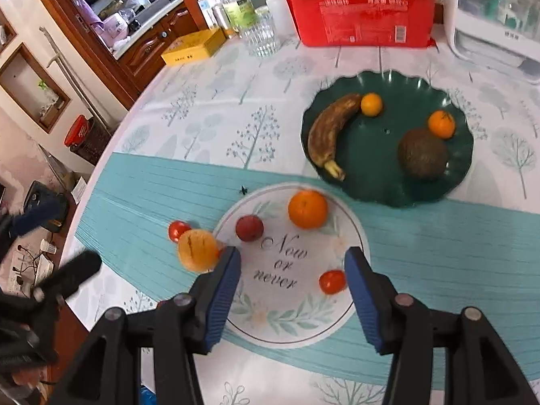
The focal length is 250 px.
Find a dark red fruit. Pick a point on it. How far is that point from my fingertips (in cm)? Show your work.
Where the fingertips would meet: pixel (294, 255), depth ≈ 12.9 cm
Dark red fruit: pixel (249, 228), depth ≈ 27.8 cm
Ahead = object depth - fingertip depth = 27.8 - 12.9 = 14.9 cm
Right of the fingertips ≈ -5.0 cm
Down from the fingertips ≈ 1.0 cm
Total distance = √(ahead² + right² + down²) = √(14.9² + (-5.0)² + 1.0²) = 15.7 cm
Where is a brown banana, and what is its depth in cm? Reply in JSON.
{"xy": [328, 132], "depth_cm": 29.6}
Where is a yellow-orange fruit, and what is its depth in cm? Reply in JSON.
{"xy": [198, 250], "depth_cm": 25.7}
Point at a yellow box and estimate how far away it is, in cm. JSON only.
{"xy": [195, 48], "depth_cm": 53.9}
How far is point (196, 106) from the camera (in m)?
0.46
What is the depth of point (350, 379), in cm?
19.6
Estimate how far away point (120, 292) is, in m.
0.30
